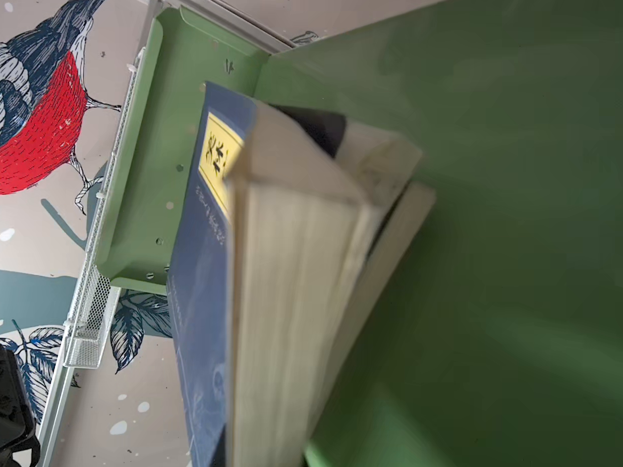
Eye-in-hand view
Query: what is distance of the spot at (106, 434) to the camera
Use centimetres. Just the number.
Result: 61.8
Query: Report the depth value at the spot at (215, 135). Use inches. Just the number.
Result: 6.7
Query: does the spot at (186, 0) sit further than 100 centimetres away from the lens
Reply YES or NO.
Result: NO.
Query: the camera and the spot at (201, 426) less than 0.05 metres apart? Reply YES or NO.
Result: NO.
